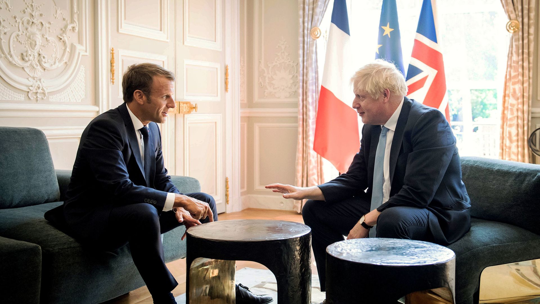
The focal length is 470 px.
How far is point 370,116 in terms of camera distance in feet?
6.79

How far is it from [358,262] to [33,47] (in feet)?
7.43

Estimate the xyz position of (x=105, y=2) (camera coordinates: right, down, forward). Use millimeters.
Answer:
(-1068, -970, 3055)

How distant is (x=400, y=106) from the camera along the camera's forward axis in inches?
80.4

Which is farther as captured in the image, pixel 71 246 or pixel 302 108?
pixel 302 108

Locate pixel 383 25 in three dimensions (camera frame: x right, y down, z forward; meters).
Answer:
(0.92, -1.03, 3.82)

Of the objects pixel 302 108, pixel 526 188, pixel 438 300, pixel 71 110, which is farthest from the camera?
pixel 302 108

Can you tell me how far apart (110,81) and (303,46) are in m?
1.82

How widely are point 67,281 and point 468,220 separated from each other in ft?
5.20

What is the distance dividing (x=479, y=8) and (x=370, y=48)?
37.4 inches

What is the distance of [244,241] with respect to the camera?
1.55m

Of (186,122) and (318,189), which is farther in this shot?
(186,122)

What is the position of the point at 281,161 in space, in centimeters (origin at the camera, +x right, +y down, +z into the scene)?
(11, 9, 449)

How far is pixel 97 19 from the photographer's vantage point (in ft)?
9.83

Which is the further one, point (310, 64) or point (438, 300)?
point (310, 64)

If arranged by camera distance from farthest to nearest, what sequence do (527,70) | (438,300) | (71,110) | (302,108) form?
(302,108)
(527,70)
(71,110)
(438,300)

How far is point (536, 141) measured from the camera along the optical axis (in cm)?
357

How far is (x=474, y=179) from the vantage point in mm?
2186

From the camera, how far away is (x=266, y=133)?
14.8ft

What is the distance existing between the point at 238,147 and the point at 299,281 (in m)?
2.86

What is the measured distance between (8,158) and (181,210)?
90 cm

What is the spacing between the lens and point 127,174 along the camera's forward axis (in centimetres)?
193

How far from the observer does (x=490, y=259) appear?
1.81m
